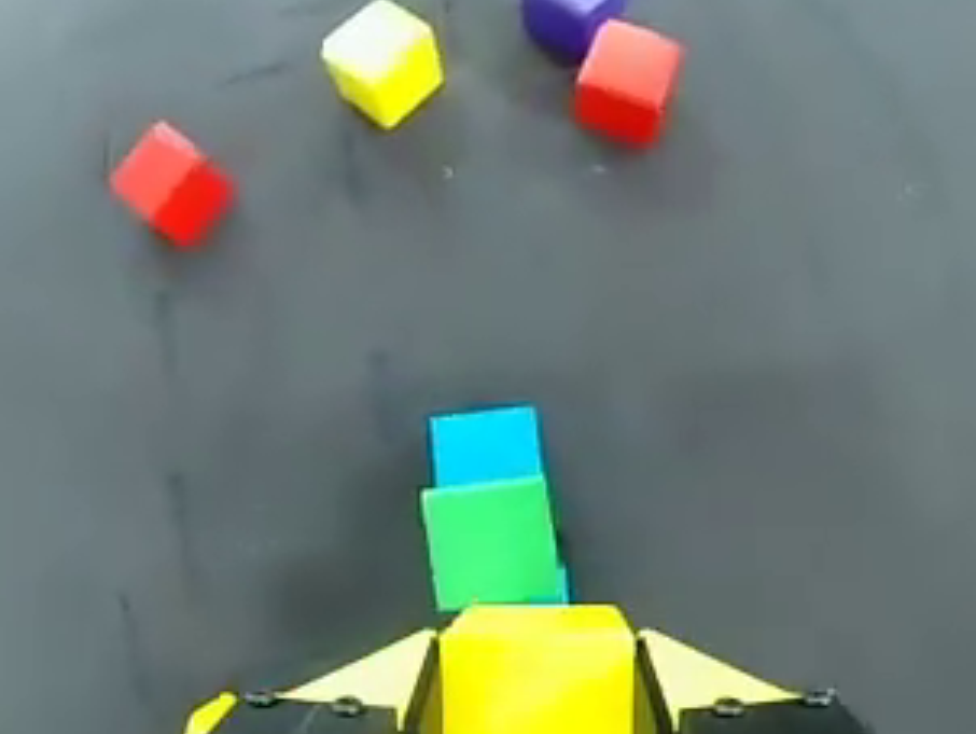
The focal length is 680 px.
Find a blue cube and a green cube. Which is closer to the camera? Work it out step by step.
Blue cube: at (479, 447), depth ≈ 19.3 cm
Green cube: at (486, 528), depth ≈ 16.1 cm
Comparison: 16.1 < 19.3
Closer to the camera: green cube
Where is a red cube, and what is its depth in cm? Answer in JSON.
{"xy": [628, 69], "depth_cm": 21.6}
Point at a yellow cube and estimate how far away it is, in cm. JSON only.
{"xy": [379, 53], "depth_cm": 21.9}
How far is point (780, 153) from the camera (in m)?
0.242
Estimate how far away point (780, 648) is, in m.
0.209
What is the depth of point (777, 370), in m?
0.226
